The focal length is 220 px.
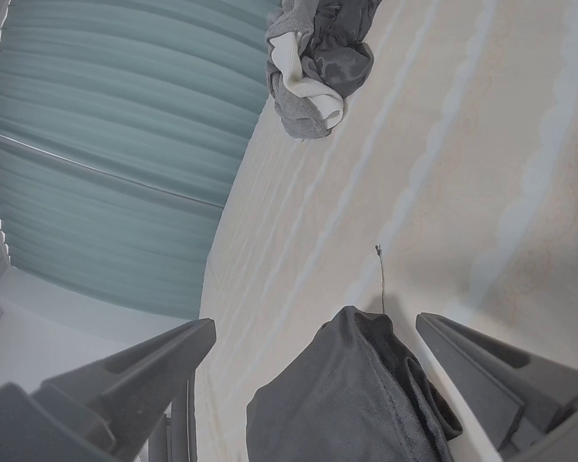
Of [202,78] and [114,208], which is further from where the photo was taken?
[114,208]

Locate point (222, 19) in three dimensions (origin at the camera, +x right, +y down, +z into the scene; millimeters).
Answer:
(-463, -1320, 1007)

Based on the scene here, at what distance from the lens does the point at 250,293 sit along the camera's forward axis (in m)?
0.438

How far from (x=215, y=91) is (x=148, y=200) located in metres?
1.001

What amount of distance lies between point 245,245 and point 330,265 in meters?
0.392

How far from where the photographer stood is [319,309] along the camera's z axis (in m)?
0.216

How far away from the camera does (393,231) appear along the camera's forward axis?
15.4 centimetres

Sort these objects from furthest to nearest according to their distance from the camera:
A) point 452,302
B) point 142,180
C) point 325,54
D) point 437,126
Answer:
point 142,180 → point 325,54 → point 437,126 → point 452,302

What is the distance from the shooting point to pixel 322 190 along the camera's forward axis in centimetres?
26.6

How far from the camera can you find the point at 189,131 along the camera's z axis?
1.398m

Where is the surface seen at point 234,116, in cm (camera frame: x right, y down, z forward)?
(-39.1, -78.5, 139.9)

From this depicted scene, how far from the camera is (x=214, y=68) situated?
1.189 meters

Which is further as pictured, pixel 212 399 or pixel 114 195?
pixel 114 195

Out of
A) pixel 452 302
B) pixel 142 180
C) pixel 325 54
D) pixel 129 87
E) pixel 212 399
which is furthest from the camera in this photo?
pixel 142 180

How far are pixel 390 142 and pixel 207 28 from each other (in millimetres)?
1594

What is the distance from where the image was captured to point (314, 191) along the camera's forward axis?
0.286 meters

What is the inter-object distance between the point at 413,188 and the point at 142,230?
2125mm

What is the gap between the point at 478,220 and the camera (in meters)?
0.095

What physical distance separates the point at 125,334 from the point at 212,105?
8.085 feet

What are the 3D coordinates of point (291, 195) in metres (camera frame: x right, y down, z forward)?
(0.004, -0.058, 0.358)

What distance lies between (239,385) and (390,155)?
18.41 inches

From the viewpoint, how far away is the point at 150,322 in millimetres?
2284

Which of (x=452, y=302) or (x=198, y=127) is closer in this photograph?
(x=452, y=302)
